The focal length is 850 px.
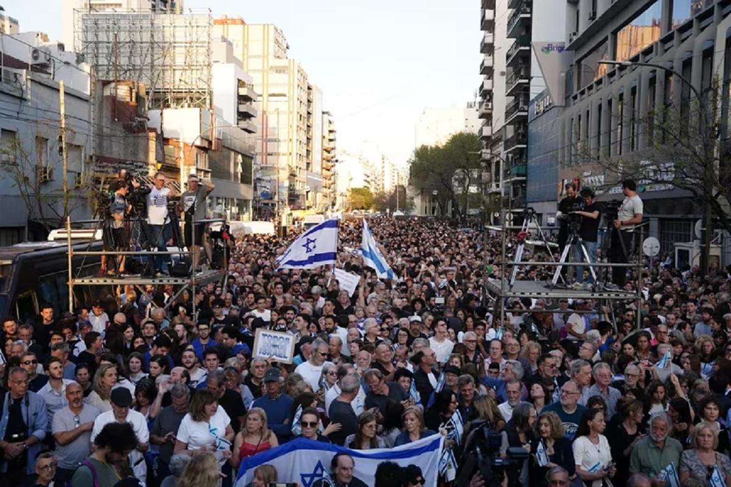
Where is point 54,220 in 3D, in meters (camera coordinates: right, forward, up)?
(-12.43, 34.16, 0.94)

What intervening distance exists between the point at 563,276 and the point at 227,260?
6.72m

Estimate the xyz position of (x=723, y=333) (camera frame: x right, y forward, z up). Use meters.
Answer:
(4.58, 10.95, -1.16)

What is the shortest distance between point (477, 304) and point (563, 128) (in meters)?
35.3

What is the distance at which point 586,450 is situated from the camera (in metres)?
6.37

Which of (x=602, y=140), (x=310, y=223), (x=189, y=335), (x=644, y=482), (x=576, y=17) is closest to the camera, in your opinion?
(x=644, y=482)

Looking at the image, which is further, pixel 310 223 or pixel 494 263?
pixel 310 223

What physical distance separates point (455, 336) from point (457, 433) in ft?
13.9

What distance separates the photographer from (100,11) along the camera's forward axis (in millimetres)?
67438

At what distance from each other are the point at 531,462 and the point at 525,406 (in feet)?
1.44

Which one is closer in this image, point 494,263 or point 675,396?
point 675,396

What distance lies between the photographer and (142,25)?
60.6 meters

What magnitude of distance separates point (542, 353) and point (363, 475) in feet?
12.3

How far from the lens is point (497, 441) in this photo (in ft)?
19.2

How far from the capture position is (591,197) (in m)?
10.8

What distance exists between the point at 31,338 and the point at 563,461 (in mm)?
6956

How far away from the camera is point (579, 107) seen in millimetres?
43781

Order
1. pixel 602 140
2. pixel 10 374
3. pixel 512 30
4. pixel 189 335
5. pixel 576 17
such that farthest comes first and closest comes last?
pixel 512 30 → pixel 576 17 → pixel 602 140 → pixel 189 335 → pixel 10 374

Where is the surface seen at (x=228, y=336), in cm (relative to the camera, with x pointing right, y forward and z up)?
(-164, 1023, -112)

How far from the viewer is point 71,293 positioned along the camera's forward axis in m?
12.6

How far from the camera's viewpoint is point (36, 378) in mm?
7750

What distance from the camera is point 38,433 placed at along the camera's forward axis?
6.80m

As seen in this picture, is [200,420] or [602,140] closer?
[200,420]
